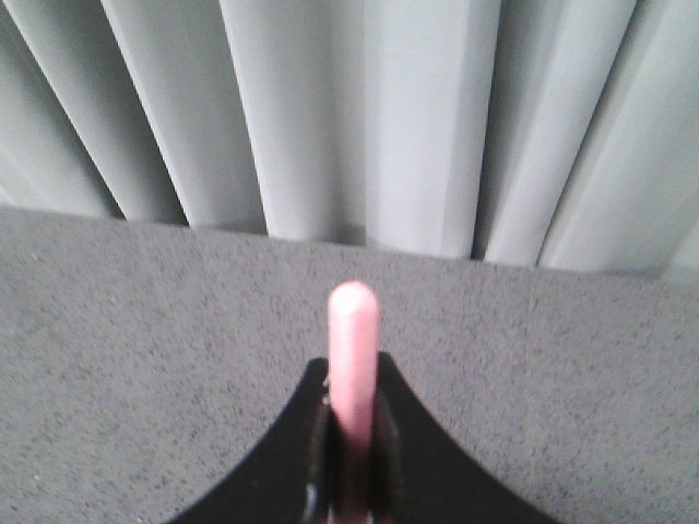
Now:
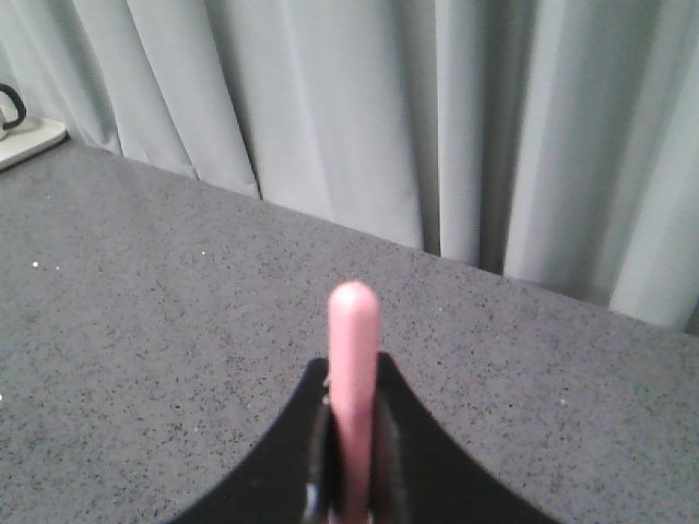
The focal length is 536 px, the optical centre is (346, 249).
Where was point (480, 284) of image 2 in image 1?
[155, 237]
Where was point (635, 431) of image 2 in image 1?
[263, 332]
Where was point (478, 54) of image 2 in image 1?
[64, 31]
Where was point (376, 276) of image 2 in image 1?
[57, 253]
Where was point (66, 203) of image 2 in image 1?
out of view
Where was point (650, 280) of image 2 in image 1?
[277, 205]
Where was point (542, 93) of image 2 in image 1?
[129, 62]
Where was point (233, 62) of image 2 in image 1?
out of view
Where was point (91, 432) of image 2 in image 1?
out of view
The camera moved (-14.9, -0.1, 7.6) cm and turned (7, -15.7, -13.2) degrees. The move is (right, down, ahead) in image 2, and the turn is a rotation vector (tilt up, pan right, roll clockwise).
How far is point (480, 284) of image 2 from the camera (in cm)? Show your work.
Match in image 1: (155, 237)
Lens distortion: small
With the camera's turn undone = (155, 237) rotated by (-7, 15.7, 13.2) degrees = (308, 277)
Shift in x = 308 - 480 = -172 px
Pixels from centre = 308 - 346 = -38 px
Depth = (focal length * move right - pixels from centre * move ahead) / shift = (536 * (-14.9) - (-38) * 7.6) / (-172) = (-7986.4 - (-288.8)) / (-172) = -7697.6 / (-172) = 44.8 cm
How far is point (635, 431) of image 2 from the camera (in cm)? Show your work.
Match in image 1: (263, 332)
Lens distortion: small
With the camera's turn undone = (263, 332) rotated by (-7, 15.7, 13.2) degrees = (385, 395)
Shift in x = 385 - 635 = -250 px
Pixels from centre = 385 - 346 = 39 px
Depth = (focal length * move right - pixels from centre * move ahead) / shift = (536 * (-14.9) - 39 * 7.6) / (-250) = (-7986.4 - 296.4) / (-250) = -8282.8 / (-250) = 33.1 cm
